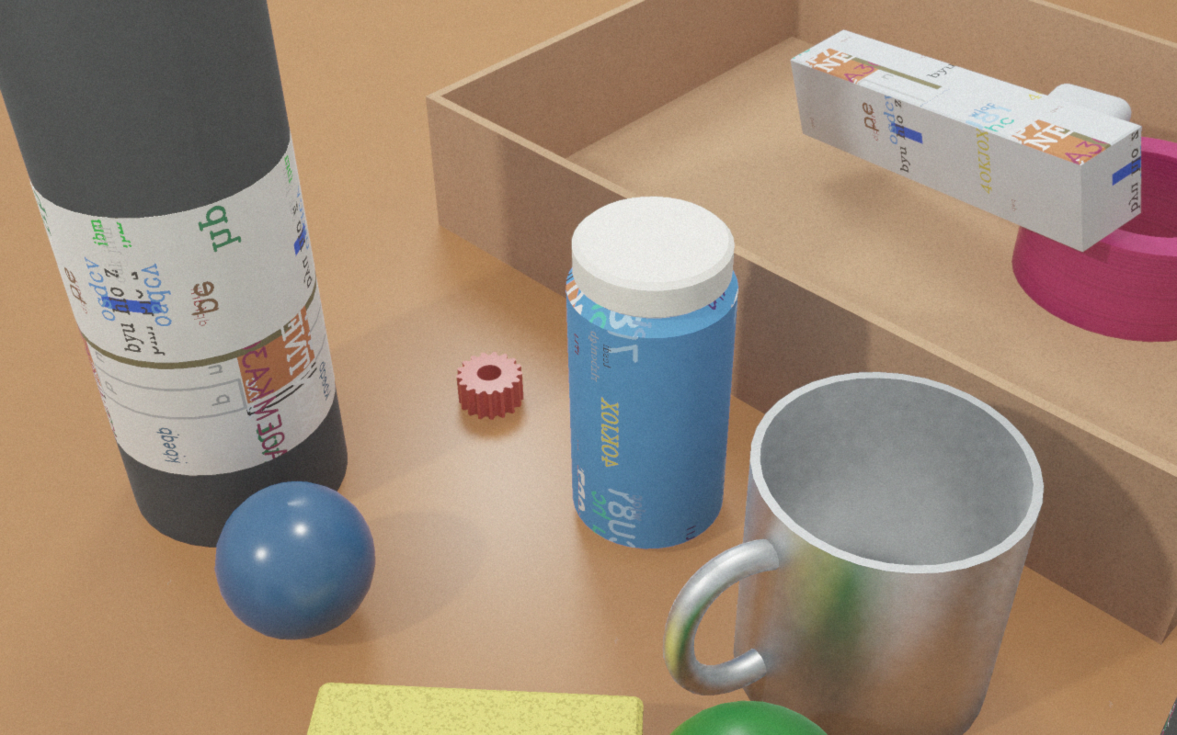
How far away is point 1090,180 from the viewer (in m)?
0.558

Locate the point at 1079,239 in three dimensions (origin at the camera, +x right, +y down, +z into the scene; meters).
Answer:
(0.212, -0.055, 0.574)

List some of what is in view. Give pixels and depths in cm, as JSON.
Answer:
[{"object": "gear", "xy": [490, 385], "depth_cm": 57.6}, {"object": "ball", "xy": [295, 560], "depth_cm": 45.4}]

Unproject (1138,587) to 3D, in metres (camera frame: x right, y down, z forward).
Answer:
(0.197, 0.079, 0.477)

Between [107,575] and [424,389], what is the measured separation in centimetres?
15.7

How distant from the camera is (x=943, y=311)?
631 millimetres

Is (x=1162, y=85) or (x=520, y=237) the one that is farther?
(x=1162, y=85)

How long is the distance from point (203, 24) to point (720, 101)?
1.444ft

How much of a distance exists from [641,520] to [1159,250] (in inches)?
10.55

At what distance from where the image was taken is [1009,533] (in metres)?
0.439

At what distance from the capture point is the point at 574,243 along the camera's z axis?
0.457 meters

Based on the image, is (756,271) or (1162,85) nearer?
(756,271)

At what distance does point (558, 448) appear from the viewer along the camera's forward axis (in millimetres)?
566

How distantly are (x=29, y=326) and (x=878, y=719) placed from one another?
437 mm

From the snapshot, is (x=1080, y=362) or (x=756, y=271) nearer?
(x=756, y=271)

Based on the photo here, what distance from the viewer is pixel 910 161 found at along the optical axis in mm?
646

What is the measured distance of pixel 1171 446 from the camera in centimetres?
55.8

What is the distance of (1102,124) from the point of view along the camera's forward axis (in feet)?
1.867
